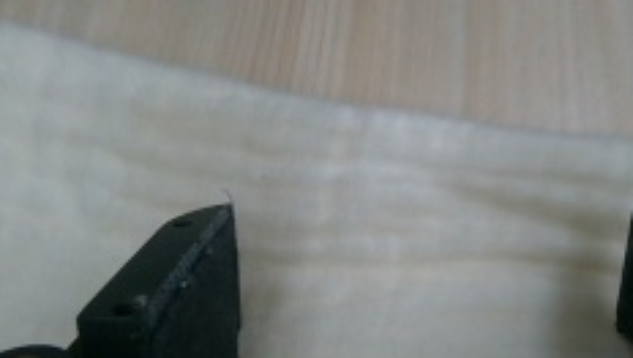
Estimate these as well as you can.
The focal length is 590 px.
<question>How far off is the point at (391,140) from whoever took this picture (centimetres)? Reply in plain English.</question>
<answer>In camera coordinates, the point at (391,140) has a depth of 12.9 centimetres.</answer>
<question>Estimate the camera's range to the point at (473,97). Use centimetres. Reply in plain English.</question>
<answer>From where the picture was taken, the point at (473,97) is about 13.3 centimetres away.</answer>
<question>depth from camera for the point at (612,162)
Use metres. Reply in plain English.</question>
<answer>The camera sees the point at (612,162) at a depth of 0.125 metres.</answer>
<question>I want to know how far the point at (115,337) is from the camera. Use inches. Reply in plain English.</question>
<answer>The point at (115,337) appears at a camera distance of 2.5 inches.</answer>
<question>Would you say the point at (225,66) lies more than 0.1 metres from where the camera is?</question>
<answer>Yes</answer>
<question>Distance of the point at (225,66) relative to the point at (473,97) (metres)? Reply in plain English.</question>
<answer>The vector from the point at (473,97) to the point at (225,66) has a length of 0.057 metres.</answer>
